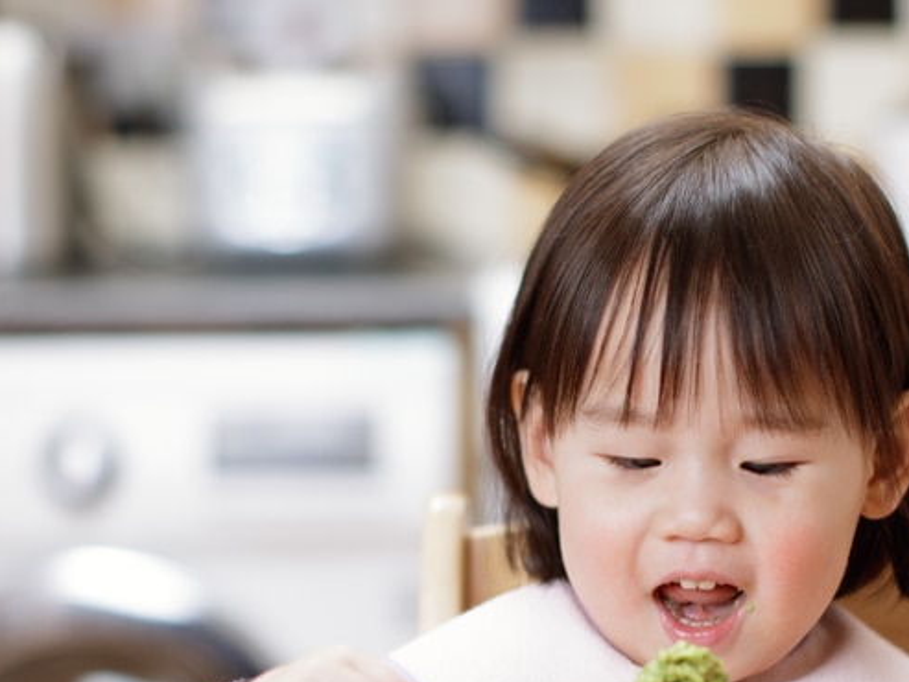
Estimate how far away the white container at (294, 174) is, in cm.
242.6
